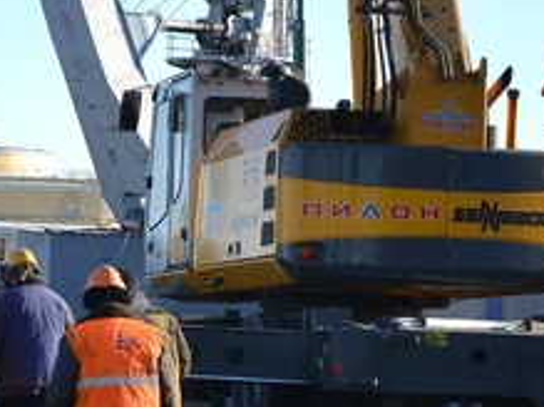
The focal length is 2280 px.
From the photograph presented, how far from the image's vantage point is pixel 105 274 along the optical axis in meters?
12.1

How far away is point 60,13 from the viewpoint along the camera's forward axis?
4671cm

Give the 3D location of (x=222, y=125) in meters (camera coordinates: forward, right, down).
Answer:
(19.87, -0.43, -0.68)

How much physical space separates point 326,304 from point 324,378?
1.45 metres

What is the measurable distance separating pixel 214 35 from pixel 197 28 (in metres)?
0.22

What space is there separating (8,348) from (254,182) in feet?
10.4

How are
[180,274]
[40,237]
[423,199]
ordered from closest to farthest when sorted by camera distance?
[423,199] → [180,274] → [40,237]

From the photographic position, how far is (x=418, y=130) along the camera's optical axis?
56.7 feet

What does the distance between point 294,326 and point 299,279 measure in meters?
1.57

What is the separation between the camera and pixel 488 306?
30.2 meters

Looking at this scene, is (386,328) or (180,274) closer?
(386,328)

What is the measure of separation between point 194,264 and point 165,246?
117cm

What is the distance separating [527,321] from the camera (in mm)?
18089

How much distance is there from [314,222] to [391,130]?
3.87ft

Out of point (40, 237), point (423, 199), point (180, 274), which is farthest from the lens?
point (40, 237)

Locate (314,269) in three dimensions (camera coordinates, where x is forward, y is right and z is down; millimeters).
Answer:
(16977, 312, 489)

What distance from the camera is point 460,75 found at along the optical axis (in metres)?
17.4

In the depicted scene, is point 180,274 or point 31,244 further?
point 31,244

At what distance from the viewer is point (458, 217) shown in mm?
16908

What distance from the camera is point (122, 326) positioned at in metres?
11.9

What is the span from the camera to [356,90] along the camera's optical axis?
1823 centimetres

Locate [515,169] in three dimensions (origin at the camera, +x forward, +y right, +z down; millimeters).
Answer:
(16978, 1788, -246)

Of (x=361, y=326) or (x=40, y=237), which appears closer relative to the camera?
(x=361, y=326)
